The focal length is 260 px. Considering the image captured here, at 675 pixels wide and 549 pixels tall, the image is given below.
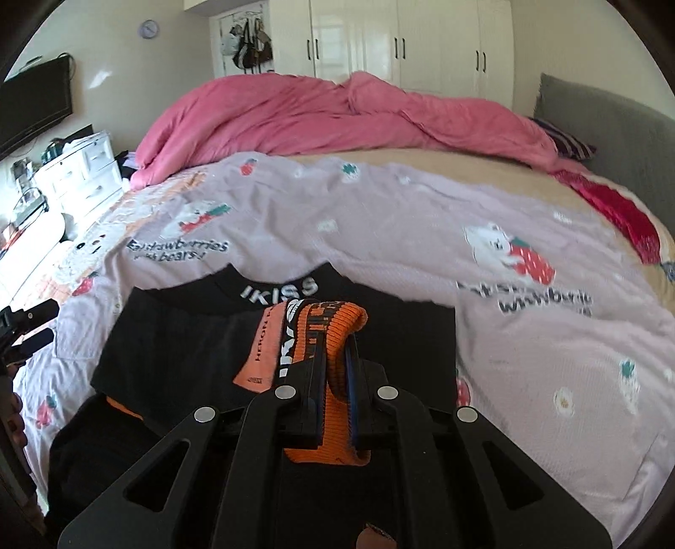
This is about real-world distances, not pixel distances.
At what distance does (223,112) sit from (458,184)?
787mm

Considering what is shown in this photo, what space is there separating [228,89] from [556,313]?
1062 mm

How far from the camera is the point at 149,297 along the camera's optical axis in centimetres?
28.6

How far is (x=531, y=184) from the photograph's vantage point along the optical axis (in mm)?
638

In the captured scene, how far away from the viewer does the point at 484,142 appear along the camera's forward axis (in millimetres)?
770

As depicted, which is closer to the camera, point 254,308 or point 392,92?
point 254,308

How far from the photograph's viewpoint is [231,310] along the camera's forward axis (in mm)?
281

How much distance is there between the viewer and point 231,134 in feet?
2.599

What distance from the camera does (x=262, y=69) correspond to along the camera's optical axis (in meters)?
2.201

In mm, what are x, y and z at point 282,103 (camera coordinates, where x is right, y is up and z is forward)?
(-204, 672, 827)

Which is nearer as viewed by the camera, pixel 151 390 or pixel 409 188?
pixel 151 390

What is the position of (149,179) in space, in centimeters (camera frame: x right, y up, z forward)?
(-69.4, 36.6, 73.4)

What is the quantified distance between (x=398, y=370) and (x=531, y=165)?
107.6cm

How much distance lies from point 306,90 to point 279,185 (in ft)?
2.189

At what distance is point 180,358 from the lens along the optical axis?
0.743 feet

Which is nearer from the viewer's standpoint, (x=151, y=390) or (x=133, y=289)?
(x=151, y=390)

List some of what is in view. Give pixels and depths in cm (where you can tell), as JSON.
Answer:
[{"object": "lilac bedsheet", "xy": [401, 237], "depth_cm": 38.8}, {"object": "grey headboard", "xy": [612, 127]}, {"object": "orange knit band", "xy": [333, 325]}, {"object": "TV", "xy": [34, 106]}, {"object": "red cloth", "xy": [616, 211]}, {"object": "black garment", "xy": [177, 338], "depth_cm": 24.5}]

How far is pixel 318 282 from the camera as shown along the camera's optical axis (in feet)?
0.985
